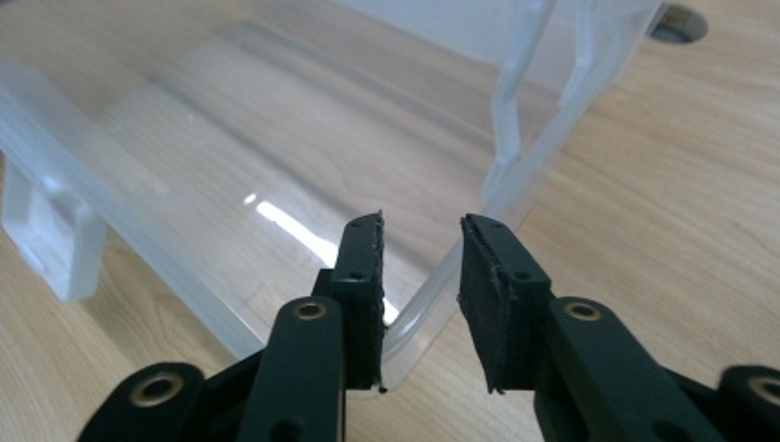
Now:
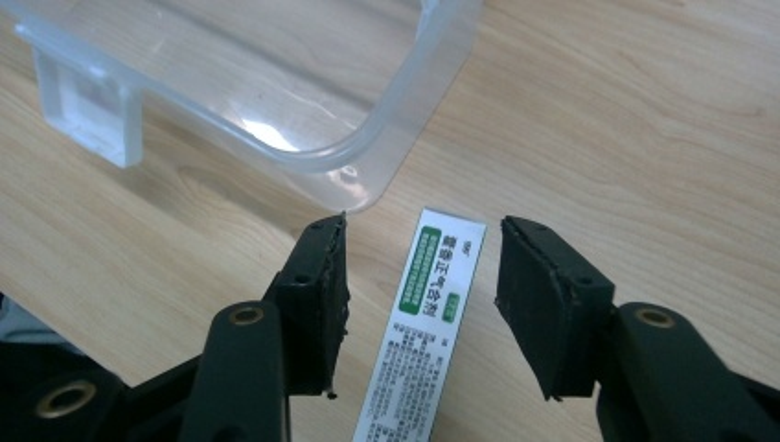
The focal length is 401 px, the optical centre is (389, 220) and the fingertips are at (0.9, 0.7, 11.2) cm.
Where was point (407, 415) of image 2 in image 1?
out of view
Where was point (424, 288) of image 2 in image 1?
out of view
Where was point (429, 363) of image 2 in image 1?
out of view
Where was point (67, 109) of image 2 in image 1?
[35, 216]
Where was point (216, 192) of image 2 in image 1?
[192, 335]
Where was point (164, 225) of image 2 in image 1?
[115, 371]
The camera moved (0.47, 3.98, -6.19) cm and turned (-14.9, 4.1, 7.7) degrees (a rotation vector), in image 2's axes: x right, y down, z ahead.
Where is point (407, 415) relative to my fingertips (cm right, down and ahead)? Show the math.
Match in image 1: out of view, so can't triangulate
Depth ≈ 15.0 cm
Right of the camera = (x - centre x) × depth / focal length = (407 - 389) × 15.0 / 401 = 0.7 cm
Down from the camera = (y - centre y) × depth / focal length = (415 - 220) × 15.0 / 401 = 7.3 cm
From the fingertips = (right, down, depth) - fingertips = (0.7, 7.3, 15.0) - (0.9, 0.7, 11.2) = (-0.2, 6.6, 3.8) cm
Between the fingers? no
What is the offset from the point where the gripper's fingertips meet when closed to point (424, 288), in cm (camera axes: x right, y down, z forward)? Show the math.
Match in image 1: out of view, so can't triangulate
Depth ≈ 15.9 cm
Right of the camera = (x - centre x) × depth / focal length = (424 - 389) × 15.9 / 401 = 1.4 cm
Down from the camera = (y - centre y) × depth / focal length = (288 - 220) × 15.9 / 401 = 2.7 cm
From the fingertips = (right, down, depth) - fingertips = (1.4, 2.7, 15.9) - (0.9, 0.7, 11.2) = (0.5, 2.0, 4.7) cm
Between the fingers? no
